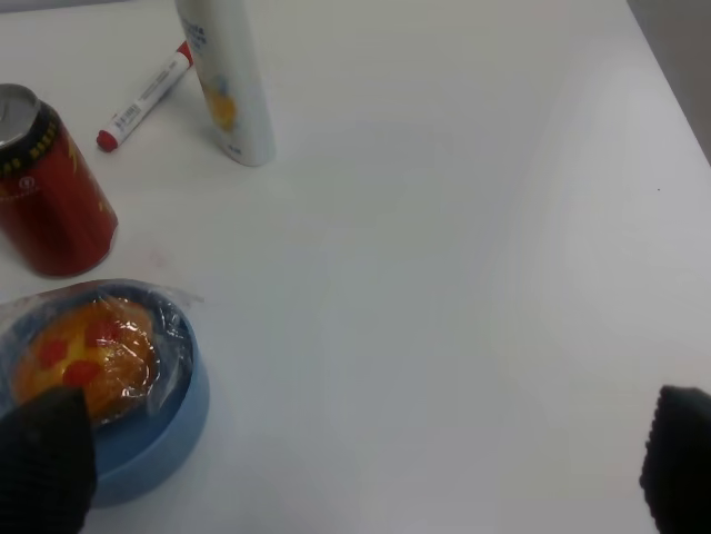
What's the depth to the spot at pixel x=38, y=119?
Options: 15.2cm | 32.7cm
32.7cm

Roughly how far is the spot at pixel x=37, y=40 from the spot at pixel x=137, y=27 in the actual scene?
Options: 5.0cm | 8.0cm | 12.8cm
8.0cm

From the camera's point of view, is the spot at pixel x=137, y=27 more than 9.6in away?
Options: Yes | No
Yes

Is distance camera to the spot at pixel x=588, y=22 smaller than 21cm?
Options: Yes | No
No

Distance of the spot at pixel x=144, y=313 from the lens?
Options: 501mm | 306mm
306mm

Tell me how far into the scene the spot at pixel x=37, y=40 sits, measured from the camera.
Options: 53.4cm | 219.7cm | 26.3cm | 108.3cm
53.4cm

